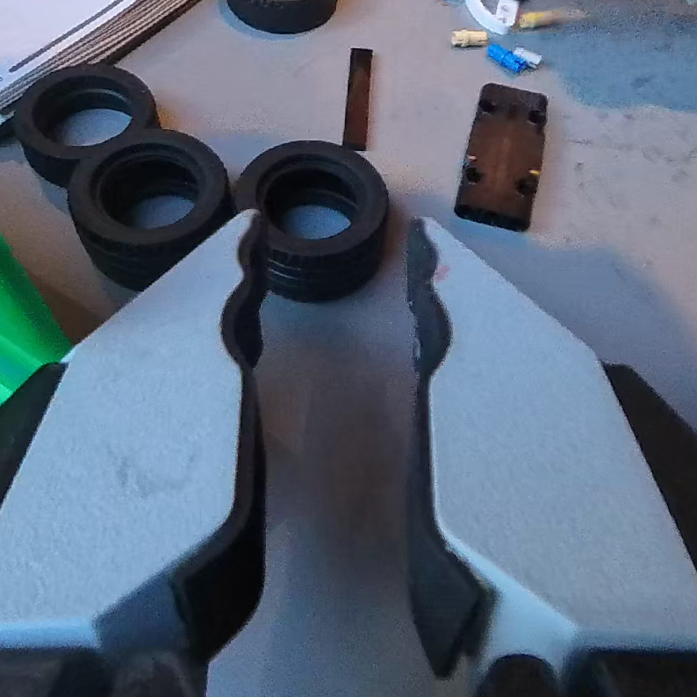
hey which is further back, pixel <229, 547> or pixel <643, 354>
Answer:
pixel <643, 354>
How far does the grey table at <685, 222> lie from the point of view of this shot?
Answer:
about 224 millimetres
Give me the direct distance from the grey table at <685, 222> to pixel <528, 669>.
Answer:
about 198 millimetres
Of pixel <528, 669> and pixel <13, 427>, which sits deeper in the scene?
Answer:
pixel <13, 427>
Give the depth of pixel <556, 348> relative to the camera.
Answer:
about 97 millimetres
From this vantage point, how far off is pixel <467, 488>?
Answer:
about 78 millimetres
